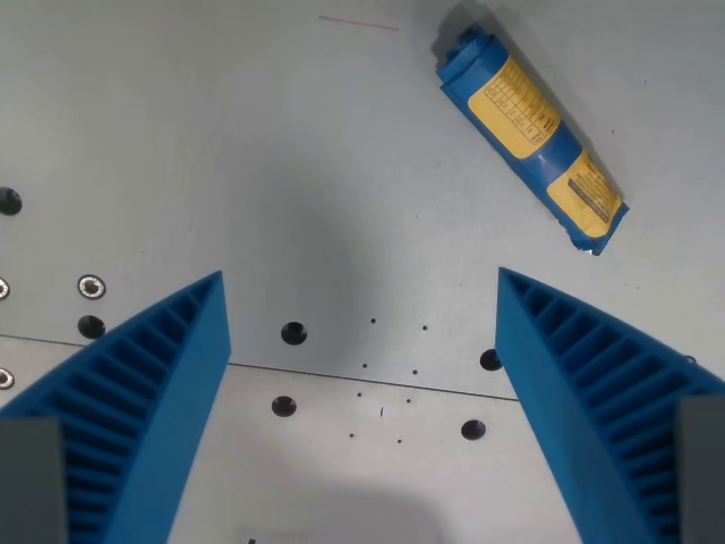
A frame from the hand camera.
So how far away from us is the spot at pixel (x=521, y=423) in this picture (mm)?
It's 499 mm away.
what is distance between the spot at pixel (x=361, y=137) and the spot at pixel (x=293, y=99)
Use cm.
4.6 cm or so.
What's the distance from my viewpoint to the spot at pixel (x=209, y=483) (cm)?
Somewhere near 52.6 cm.
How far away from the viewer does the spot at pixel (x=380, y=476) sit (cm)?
Its depth is about 52.0 cm.
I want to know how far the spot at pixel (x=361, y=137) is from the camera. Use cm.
The camera is 41.5 cm from the spot at pixel (x=361, y=137).
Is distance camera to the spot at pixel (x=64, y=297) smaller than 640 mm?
yep
